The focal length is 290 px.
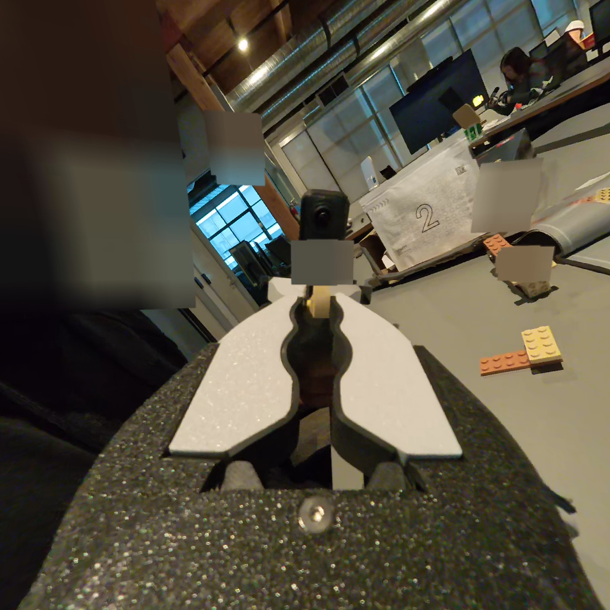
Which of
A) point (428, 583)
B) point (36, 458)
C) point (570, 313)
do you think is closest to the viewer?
point (428, 583)

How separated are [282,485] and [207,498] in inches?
8.21

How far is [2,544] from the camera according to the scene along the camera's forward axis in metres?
0.140

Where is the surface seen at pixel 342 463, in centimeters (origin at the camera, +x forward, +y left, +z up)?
(21.3, -3.0, -12.1)

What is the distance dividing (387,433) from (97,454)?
0.224 meters

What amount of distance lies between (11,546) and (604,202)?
46.6cm

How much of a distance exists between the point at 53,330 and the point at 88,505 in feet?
0.784

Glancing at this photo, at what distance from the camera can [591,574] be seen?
9.6cm

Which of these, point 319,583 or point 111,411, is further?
point 111,411

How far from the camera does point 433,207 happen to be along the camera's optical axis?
429 millimetres

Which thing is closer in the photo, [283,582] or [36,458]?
[283,582]

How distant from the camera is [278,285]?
0.600 feet

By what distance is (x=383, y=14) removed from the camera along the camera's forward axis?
4422 mm

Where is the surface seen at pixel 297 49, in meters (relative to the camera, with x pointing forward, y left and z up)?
(4.029, 0.082, 3.434)

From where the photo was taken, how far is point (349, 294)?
175 millimetres

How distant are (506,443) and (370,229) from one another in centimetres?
199.3

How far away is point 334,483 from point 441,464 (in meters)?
0.169

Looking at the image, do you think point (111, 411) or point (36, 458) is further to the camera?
point (111, 411)

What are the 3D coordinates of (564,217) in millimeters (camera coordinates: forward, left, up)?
(259, -240, 81)

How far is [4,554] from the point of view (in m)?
0.138

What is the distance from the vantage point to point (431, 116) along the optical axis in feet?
15.496

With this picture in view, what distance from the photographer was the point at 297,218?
3182mm

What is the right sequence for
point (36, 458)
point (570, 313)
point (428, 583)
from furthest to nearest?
1. point (570, 313)
2. point (36, 458)
3. point (428, 583)
